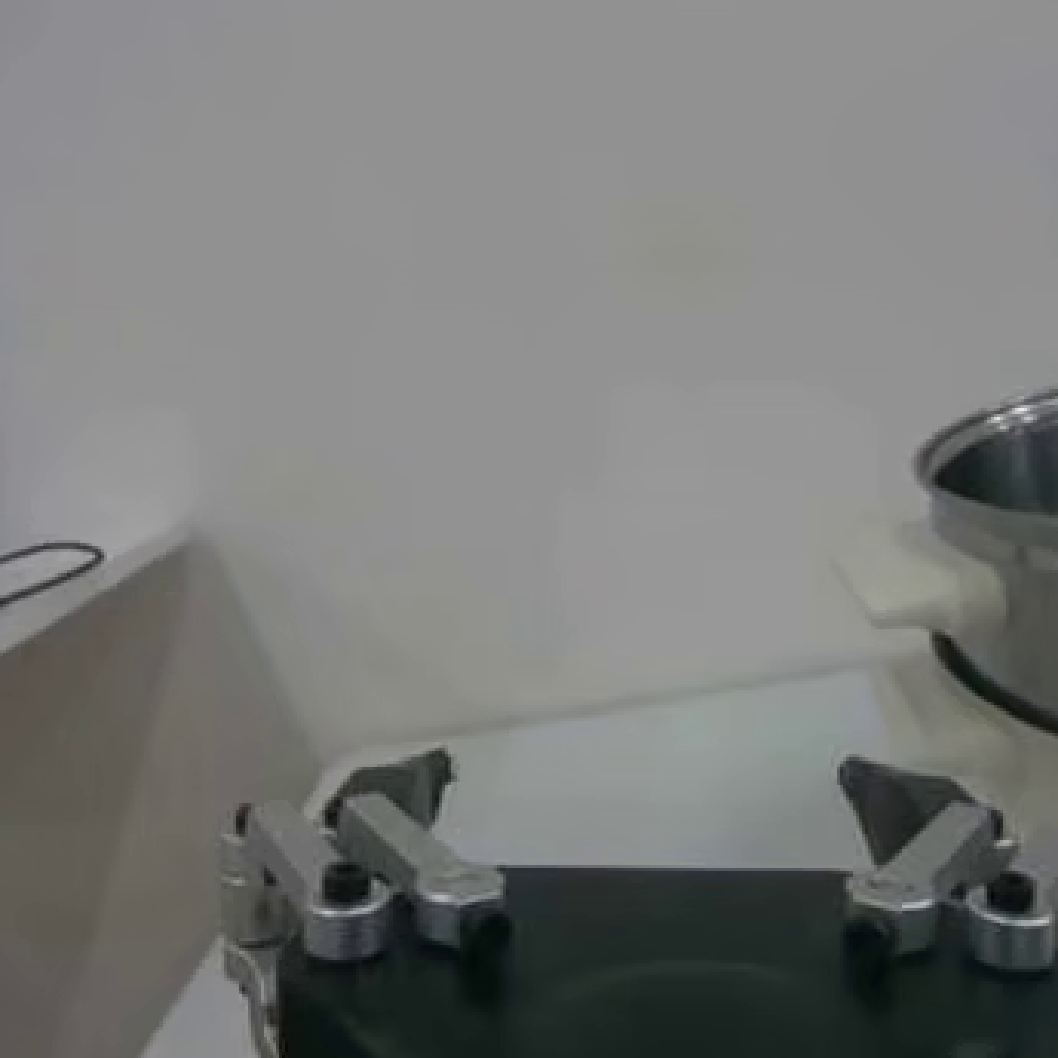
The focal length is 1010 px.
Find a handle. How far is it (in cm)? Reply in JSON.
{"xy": [918, 587], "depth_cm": 36.1}
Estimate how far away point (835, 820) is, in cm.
56.8
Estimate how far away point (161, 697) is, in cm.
80.2
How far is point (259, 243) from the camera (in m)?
0.72
